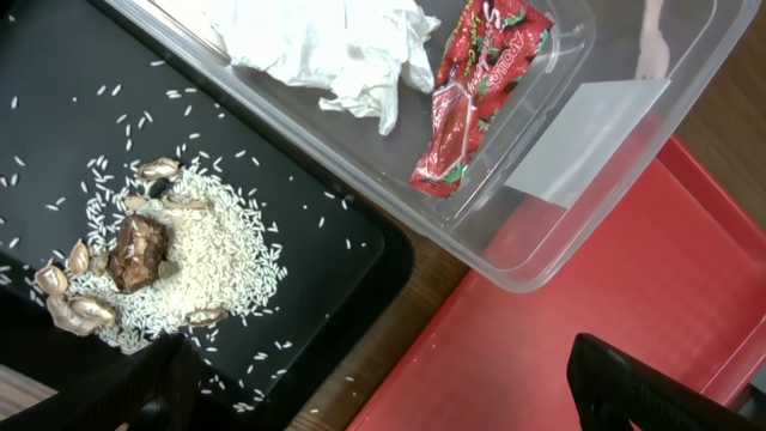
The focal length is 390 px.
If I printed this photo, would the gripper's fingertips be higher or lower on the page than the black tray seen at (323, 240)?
lower
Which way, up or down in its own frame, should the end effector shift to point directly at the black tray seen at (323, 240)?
down
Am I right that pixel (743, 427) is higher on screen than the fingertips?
no
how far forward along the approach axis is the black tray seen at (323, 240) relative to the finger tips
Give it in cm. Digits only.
15.9
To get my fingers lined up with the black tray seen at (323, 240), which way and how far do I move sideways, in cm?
left by 3.8
